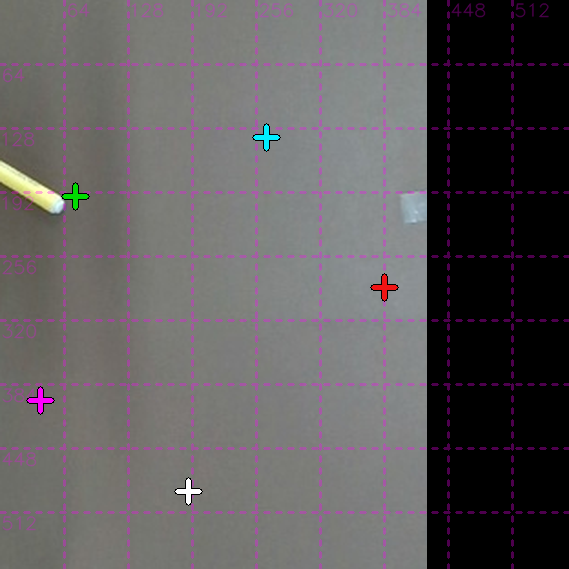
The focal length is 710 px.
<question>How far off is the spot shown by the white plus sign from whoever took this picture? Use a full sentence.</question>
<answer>The spot shown by the white plus sign has a depth from the camera of 59.8 cm.</answer>
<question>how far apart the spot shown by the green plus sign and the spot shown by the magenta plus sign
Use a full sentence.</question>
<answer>Measured in 3D, the distance from the spot shown by the green plus sign to the spot shown by the magenta plus sign is 17.5 cm.</answer>
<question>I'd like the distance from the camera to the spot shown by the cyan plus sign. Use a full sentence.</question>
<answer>The spot shown by the cyan plus sign has a depth from the camera of 57.1 cm.</answer>
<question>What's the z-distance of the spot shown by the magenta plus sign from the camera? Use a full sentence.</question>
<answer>Seen from the camera, the spot shown by the magenta plus sign lies at a depth of 60.7 cm.</answer>
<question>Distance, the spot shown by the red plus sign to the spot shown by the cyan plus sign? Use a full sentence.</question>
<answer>Between the spot shown by the red plus sign and the spot shown by the cyan plus sign, the distance is 15.4 cm.</answer>
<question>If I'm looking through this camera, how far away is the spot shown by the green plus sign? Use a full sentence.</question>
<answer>By my estimate, the spot shown by the green plus sign is 59.2 cm from the camera.</answer>
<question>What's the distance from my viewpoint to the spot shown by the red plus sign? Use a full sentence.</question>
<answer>By my estimate, the spot shown by the red plus sign is 56.9 cm from the camera.</answer>
